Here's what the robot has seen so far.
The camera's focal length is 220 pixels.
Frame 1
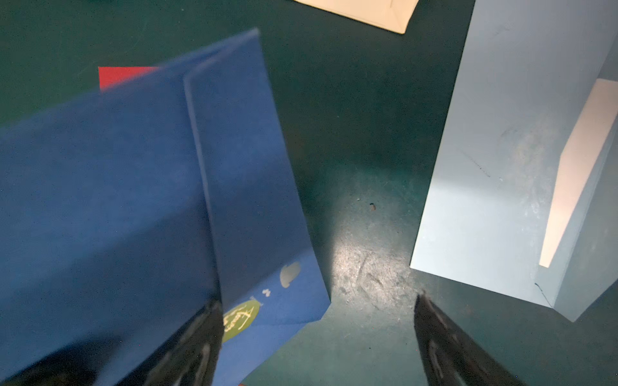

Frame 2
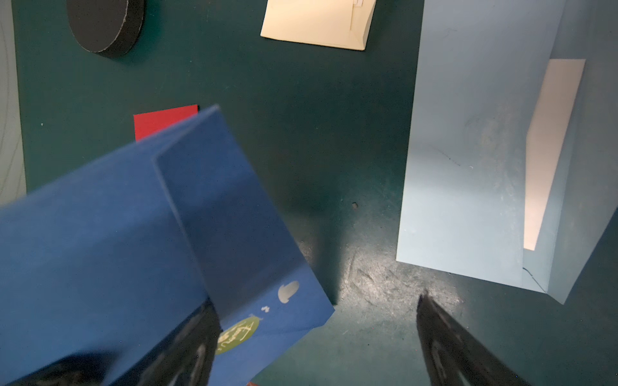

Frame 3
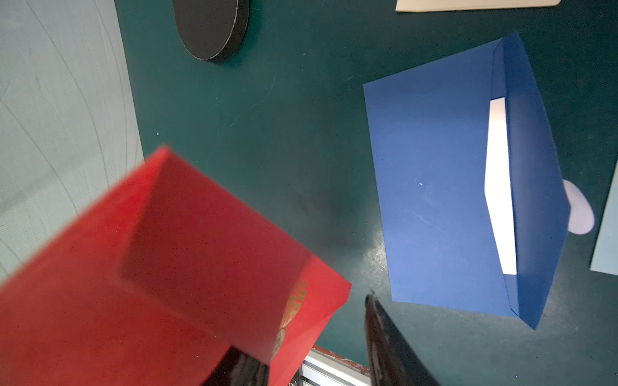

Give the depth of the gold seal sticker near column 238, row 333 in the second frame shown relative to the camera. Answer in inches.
~4.8 in
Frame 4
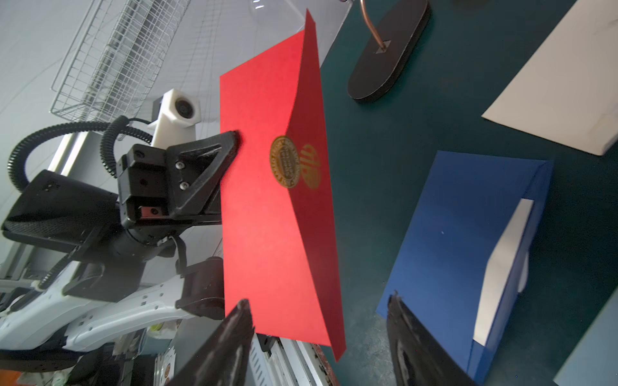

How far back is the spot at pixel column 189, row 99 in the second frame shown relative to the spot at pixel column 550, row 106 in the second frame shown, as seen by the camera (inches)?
~4.1 in
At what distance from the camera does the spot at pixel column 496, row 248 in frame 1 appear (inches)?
~6.9 in
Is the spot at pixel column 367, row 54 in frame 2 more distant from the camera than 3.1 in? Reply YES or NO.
YES
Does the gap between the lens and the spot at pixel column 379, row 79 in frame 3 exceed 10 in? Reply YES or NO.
NO
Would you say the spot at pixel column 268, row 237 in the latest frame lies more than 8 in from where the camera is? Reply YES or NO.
NO
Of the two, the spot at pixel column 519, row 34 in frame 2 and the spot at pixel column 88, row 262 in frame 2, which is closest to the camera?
The spot at pixel column 88, row 262 in frame 2
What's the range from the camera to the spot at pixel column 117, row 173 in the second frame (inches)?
~2.2 in
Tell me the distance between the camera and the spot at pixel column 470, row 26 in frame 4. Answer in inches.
~13.0 in
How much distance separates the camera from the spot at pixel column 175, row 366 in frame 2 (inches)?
~2.9 in
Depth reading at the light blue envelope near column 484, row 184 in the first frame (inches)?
~6.8 in
